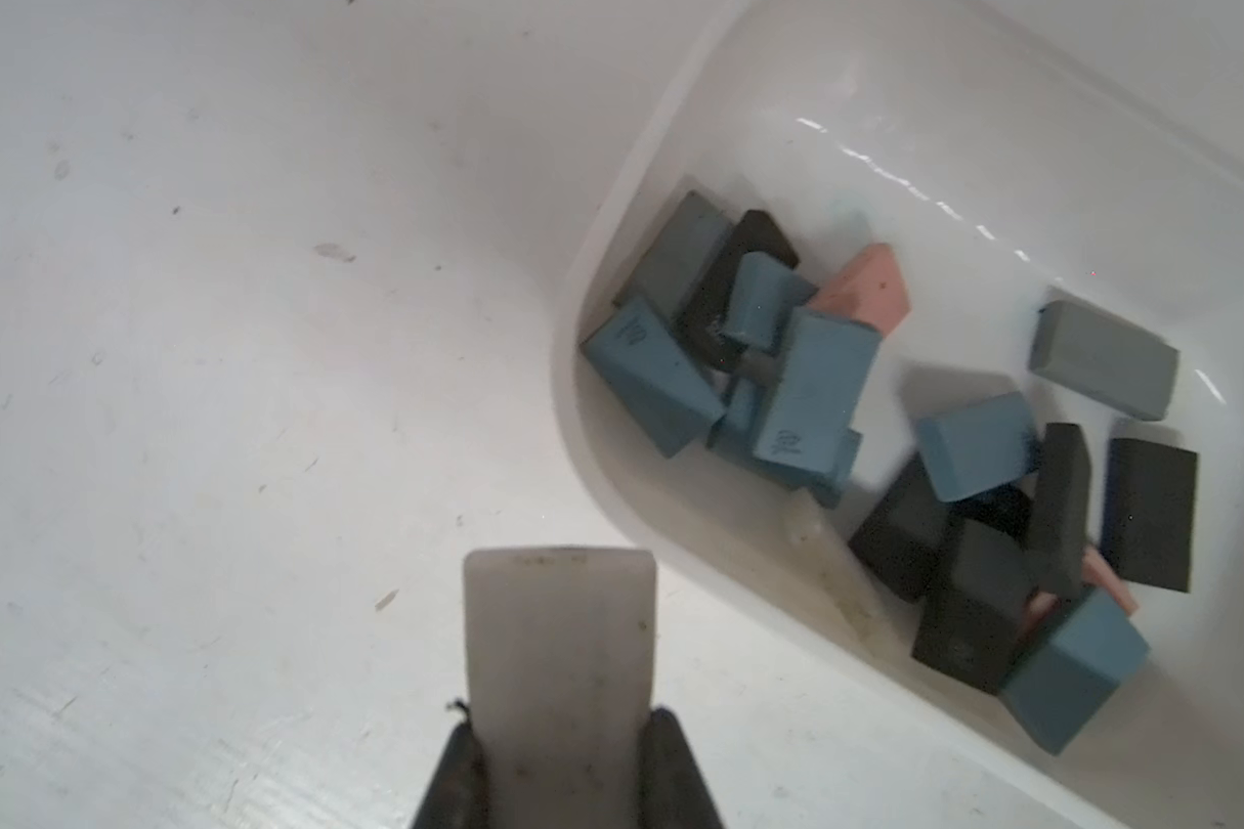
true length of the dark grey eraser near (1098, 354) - 2 inches
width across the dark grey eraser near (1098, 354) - 1 inch
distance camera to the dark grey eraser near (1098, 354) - 9 inches
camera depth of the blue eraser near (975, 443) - 8 inches
